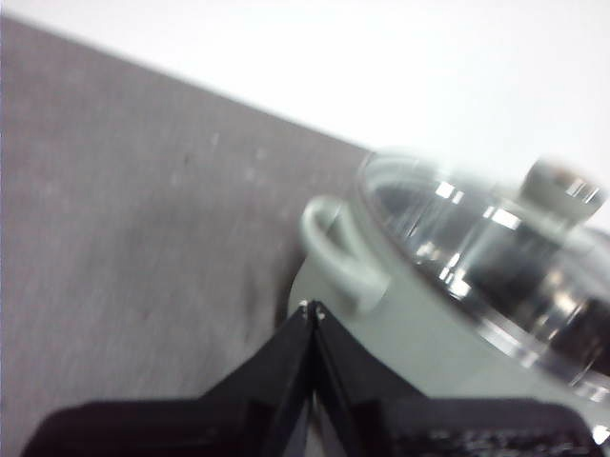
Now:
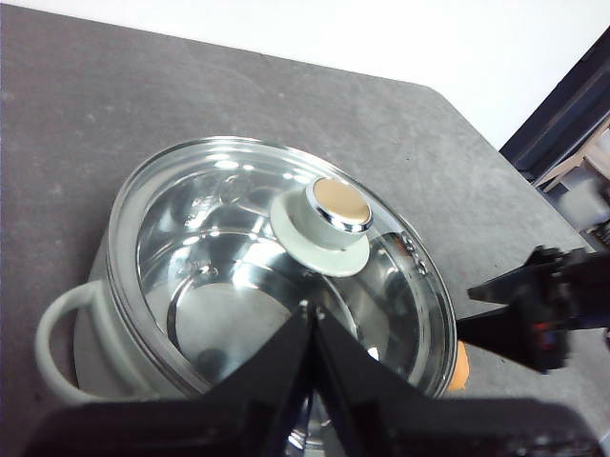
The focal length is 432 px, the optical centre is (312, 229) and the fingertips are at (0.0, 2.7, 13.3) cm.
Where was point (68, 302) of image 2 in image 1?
[320, 210]
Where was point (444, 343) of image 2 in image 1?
out of view
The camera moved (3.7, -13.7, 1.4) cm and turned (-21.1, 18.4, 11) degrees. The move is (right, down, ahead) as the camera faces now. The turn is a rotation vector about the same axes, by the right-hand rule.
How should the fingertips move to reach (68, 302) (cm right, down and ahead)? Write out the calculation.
In image 1: (320, 210)
Lens distortion: small
With the camera's turn undone = (320, 210) rotated by (21.1, -18.4, -11) degrees = (149, 47)
Parallax in y = 47 - 302 = -255 px
Pixels from centre = 47 - 229 = -182 px
Depth = (focal length * move down - pixels from centre * move ahead) / parallax = (432 * (-13.7) - (-182) * 1.4) / (-255) = (-5918.4 - (-254.8)) / (-255) = -5663.6 / (-255) = 22.2 cm
Right of the camera = (x - centre x) * depth / focal length = (68 - 312) * 22.2 / 432 = -12.5 cm
Down from the camera = (y - centre y) * depth / focal length = (302 - 229) * 22.2 / 432 = 3.8 cm
From the fingertips = (right, down, depth) - fingertips = (-12.5, 3.8, 22.2) - (0.0, 2.7, 13.3) = (-12.5, 1.1, 8.9) cm
Between the fingers? no
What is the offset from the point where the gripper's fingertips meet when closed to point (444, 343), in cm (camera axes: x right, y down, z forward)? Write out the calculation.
In image 1: out of view, so can't triangulate
Estimated depth ≈ 30.0 cm
Right of the camera = (x - centre x) * depth / focal length = (444 - 312) * 30.0 / 432 = 9.2 cm
Down from the camera = (y - centre y) * depth / focal length = (343 - 229) * 30.0 / 432 = 7.9 cm
From the fingertips = (right, down, depth) - fingertips = (9.2, 7.9, 30.0) - (0.0, 2.7, 13.3) = (9.2, 5.2, 16.7) cm
Between the fingers? no
